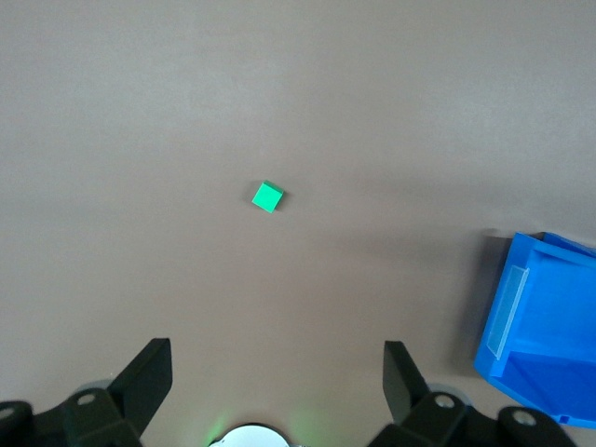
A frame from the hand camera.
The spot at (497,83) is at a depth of 52.3 cm.
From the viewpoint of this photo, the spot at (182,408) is 69.5 cm away.
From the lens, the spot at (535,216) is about 57.1 cm away.
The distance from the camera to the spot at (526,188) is 56.0 cm.
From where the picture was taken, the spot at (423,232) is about 58.5 cm away.
